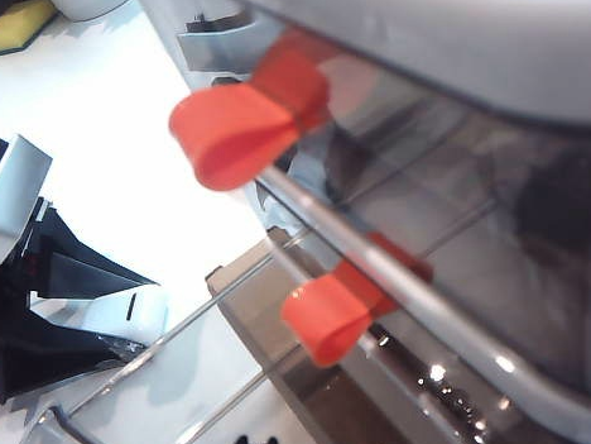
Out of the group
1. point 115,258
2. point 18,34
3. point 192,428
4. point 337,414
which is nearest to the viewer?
point 337,414

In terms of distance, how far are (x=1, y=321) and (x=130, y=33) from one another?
529mm

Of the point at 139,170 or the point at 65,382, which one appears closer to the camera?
the point at 65,382

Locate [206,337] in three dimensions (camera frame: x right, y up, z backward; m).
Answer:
(-0.055, -0.071, -0.355)

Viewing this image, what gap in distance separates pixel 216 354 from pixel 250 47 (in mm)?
280

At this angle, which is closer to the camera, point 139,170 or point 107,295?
point 107,295

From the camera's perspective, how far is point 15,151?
0.972 feet

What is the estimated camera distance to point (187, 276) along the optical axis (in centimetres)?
40.1

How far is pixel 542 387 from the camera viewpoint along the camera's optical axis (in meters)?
0.071

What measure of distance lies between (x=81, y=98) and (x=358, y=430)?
1.910ft

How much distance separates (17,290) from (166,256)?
0.356ft

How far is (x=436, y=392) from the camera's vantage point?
4.74 inches

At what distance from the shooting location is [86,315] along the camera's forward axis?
36.6 cm

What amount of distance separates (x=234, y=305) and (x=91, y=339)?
143mm

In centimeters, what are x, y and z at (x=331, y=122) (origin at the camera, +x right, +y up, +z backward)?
(0.5, 1.4, -8.1)

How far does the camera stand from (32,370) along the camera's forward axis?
0.341 m

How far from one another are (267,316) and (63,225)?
197 mm

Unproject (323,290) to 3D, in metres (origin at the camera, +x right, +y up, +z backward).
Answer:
(0.006, -0.015, -0.122)

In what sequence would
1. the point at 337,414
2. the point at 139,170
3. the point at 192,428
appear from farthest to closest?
the point at 139,170 > the point at 192,428 > the point at 337,414

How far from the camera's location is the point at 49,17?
89.8 centimetres

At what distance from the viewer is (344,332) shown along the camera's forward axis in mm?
116

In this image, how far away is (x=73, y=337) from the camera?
1.110 feet

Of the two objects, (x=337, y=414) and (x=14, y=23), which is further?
(x=14, y=23)
